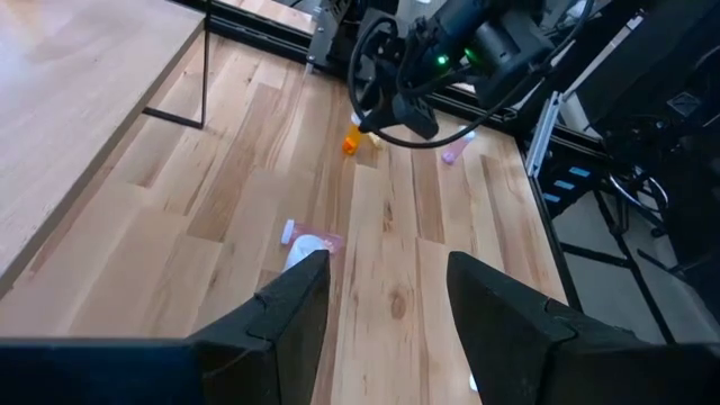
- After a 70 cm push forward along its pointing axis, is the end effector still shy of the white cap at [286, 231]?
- no
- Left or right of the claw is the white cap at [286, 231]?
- left
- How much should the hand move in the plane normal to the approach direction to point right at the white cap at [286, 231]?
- 9.6 cm to the left / 11.0 cm down
